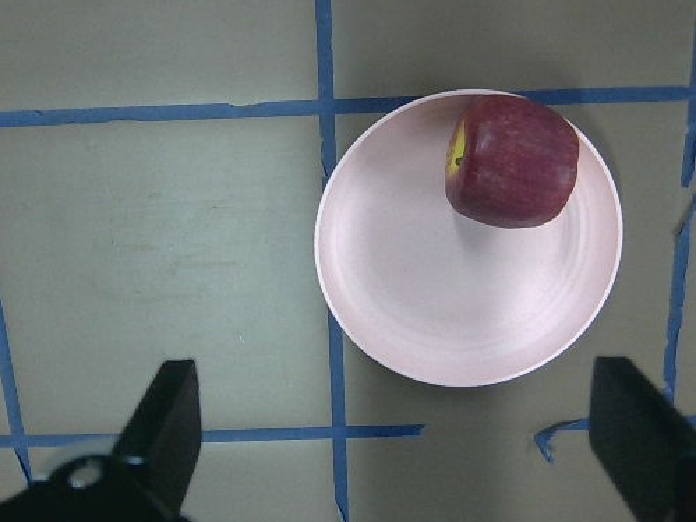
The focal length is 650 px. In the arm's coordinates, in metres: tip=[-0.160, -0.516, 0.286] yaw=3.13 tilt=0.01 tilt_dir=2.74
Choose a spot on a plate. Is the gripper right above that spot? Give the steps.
Plate: pixel (456, 302)
Spot straight below the gripper: (368, 187)
Offset right in the picture ≈ 0.060 m
Offset up in the picture ≈ -0.082 m
Picture right, in the arm's axes = (cos(yaw), sin(yaw)) = (cos(3.13), sin(3.13)) = (-1.000, 0.012)
Picture up, in the arm's axes = (-sin(yaw), cos(yaw)) = (-0.012, -1.000)
Move = offset right · picture right + offset up · picture up = 0.060 · (-1.000, 0.012) + (-0.082) · (-0.012, -1.000) = (-0.059, 0.083) m
Target = tip + move = (-0.160, -0.516) + (-0.059, 0.083) = (-0.219, -0.433) m
Distance to move = √((-0.059)² + 0.083²) = 0.102 m
Lined up (within 0.02 m)? 0.102 ≥ 0.02, so no
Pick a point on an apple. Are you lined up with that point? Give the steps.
Apple: pixel (512, 155)
Spot straight below the gripper: (368, 187)
Offset right in the picture ≈ 0.076 m
Offset up in the picture ≈ 0.028 m
Picture right, in the arm's axes = (cos(yaw), sin(yaw)) = (cos(3.13), sin(3.13)) = (-1.000, 0.012)
Picture up, in the arm's axes = (-sin(yaw), cos(yaw)) = (-0.012, -1.000)
Move = offset right · picture right + offset up · picture up = 0.076 · (-1.000, 0.012) + 0.028 · (-0.012, -1.000) = (-0.076, -0.027) m
Target = tip + move = (-0.160, -0.516) + (-0.076, -0.027) = (-0.236, -0.543) m
Distance to move = √((-0.076)² + (-0.027)²) = 0.081 m
Lined up (within 0.02 m)? 0.081 ≥ 0.02, so no
